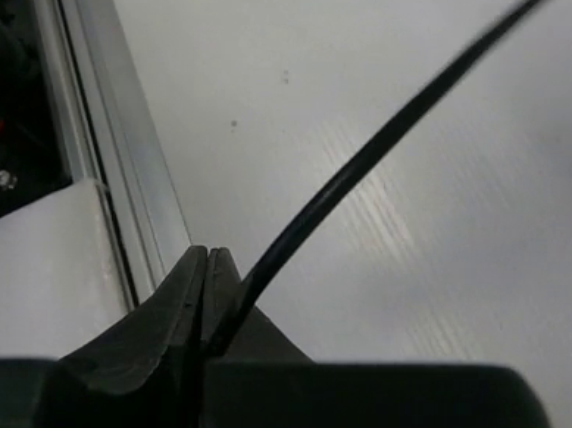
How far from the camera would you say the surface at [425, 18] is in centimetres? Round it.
32 centimetres.
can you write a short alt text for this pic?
a dark gripper with a black cable running up over a pale, scuffed surface beside a metal edge.
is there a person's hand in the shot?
no, there isn't
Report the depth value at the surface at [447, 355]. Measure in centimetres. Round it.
26 centimetres.
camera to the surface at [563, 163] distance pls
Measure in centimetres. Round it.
28 centimetres.
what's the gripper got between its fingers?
a black cable
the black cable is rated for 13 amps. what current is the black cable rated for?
13 amps
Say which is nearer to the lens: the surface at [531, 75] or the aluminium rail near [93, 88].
The surface at [531, 75].
